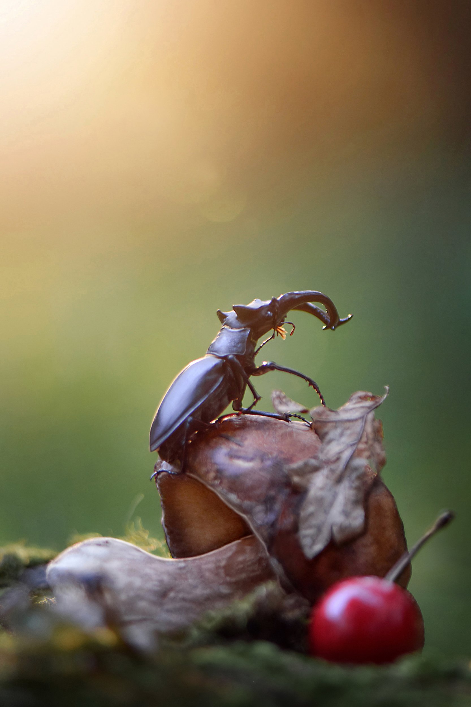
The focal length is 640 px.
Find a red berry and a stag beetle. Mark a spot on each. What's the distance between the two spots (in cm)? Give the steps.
Red berry: pixel (366, 622), depth ≈ 11.3 cm
Stag beetle: pixel (230, 369), depth ≈ 18.0 cm
Offset in the image plane ≈ 4.9 cm
Depth offset = 18.0 - 11.3 = 6.7 cm
Total distance = sqrt(offset in the image plane^2 + depth offset^2) = sqrt(4.9^2 + 6.7^2) = 8.3 cm
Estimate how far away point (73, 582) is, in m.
0.146
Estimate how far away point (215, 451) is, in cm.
16.1
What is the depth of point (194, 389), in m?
0.173
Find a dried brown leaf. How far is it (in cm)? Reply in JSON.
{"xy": [339, 472], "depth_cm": 15.0}
